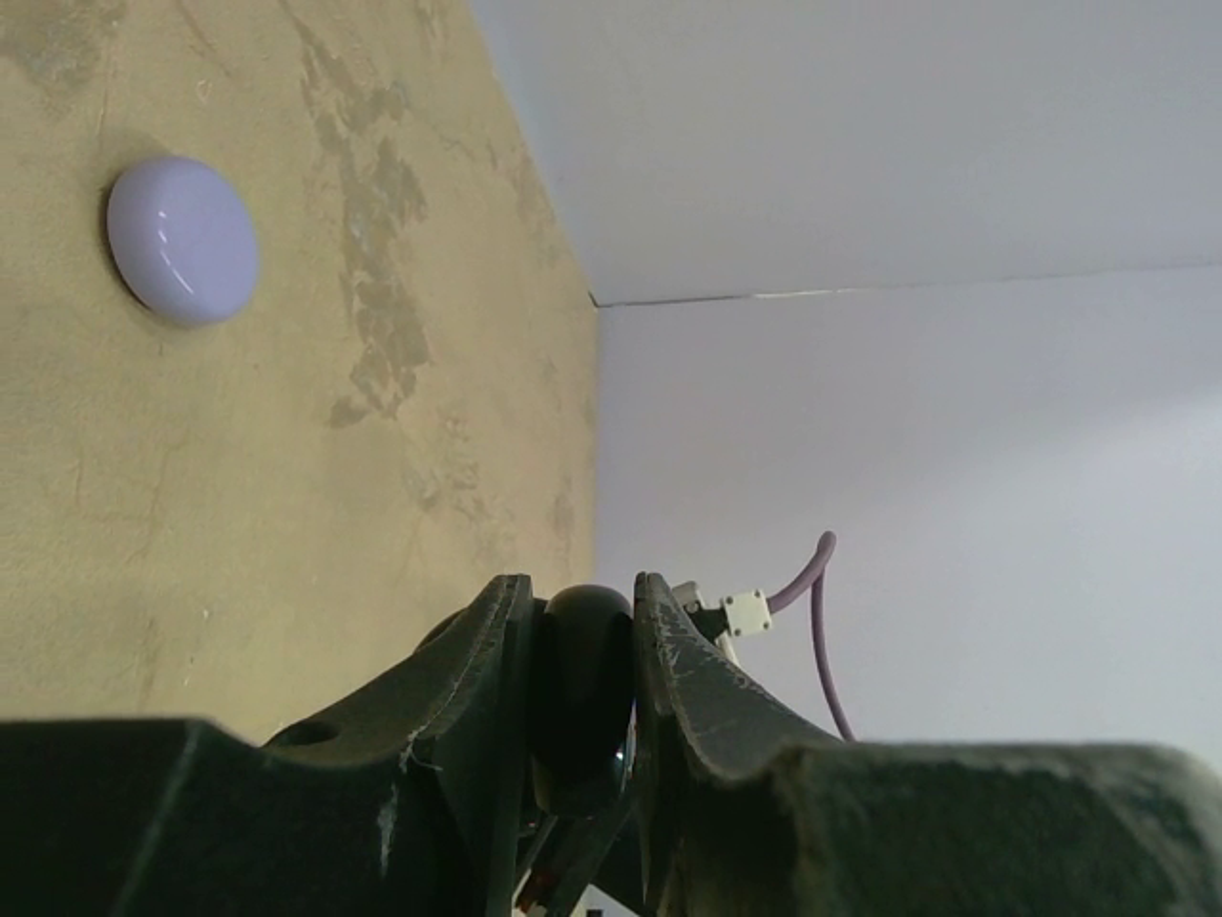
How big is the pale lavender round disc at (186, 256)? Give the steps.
Physical size ≈ 4.7 cm
Edges: (162, 158), (203, 323)
Size in pixels = √((203 − 162)² + (323 − 158)²) = 170 px
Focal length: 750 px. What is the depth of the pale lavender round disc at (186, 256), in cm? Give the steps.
Distance = focal length × physical size / size in pixels = 750 × 4.7 / 170 = 20.7 cm
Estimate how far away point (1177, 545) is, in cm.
82.5
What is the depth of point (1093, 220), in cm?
80.9
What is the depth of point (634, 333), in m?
0.985
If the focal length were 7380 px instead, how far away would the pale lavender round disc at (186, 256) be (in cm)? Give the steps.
Distance = focal length × physical size / size in pixels = 7380 × 4.7 / 170 = 204.0 cm
